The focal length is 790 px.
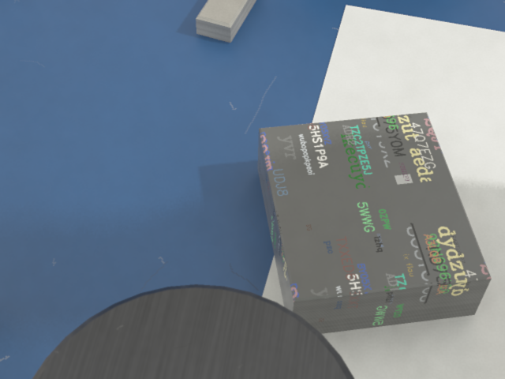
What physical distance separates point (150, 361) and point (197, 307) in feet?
0.05

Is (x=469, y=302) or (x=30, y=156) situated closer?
(x=469, y=302)

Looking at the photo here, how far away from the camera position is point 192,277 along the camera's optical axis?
12.39 inches

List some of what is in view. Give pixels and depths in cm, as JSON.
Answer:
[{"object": "box", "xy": [368, 223], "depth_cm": 29.7}]

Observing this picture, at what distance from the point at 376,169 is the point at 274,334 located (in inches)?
6.66

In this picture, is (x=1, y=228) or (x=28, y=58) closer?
(x=1, y=228)

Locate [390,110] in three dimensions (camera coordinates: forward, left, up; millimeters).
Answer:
(373, -65, 37)

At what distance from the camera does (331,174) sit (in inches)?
12.27

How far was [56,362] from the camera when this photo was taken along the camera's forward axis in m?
0.15

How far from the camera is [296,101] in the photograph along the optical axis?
37.7 centimetres

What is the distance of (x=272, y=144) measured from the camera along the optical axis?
0.32 meters

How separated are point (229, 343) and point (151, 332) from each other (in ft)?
0.05

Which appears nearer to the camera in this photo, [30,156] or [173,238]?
[173,238]

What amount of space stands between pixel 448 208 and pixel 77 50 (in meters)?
0.20

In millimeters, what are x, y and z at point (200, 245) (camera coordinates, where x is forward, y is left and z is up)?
(324, 22, -23)

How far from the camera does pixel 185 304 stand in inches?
6.25

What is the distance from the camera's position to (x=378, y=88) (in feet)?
1.25

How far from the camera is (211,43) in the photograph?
402 millimetres
